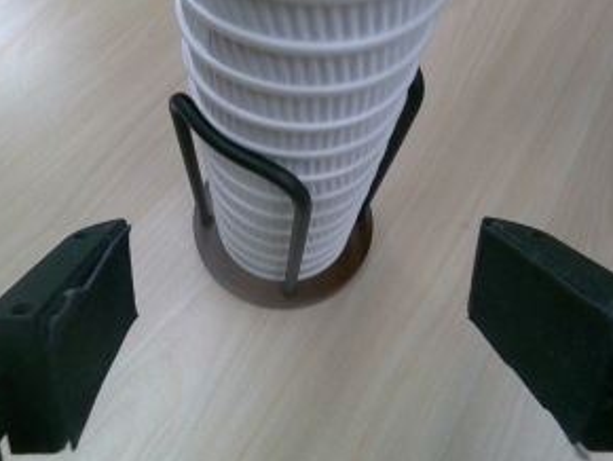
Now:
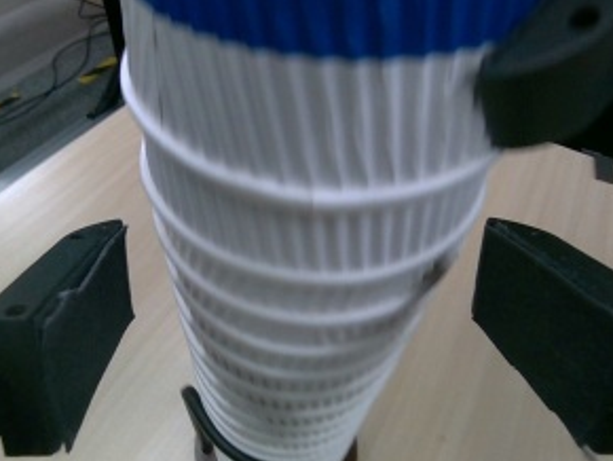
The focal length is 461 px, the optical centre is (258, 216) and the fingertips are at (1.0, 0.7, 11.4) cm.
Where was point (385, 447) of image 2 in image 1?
[403, 231]
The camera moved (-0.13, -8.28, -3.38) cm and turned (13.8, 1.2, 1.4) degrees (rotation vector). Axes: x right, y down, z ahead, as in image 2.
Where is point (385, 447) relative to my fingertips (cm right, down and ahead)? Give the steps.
Same point in image 1: (403, 231)
Lens distortion: small
With the camera's turn undone = (403, 231) rotated by (-13.8, -1.2, -1.4) degrees = (399, 341)
Disparity in y = 341 - 447 = -106 px
Pixels from centre = 341 - 216 = 125 px
Depth = (focal length × move down - pixels from centre × move ahead) / disparity = (461 × (-8.28) - 125 × (-3.38)) / (-106) = (-3817.08 - (-422.5)) / (-106) = -3394.58 / (-106) = 32.0 cm
Right of the camera ≈ 9.0 cm
Down from the camera ≈ 16.2 cm
From the fingertips = (right, down, depth) - fingertips = (9.0, 16.2, 32.0) - (1.0, 0.7, 11.4) = (8.0, 15.5, 20.6) cm
Would closing now pinch that exact spot? no
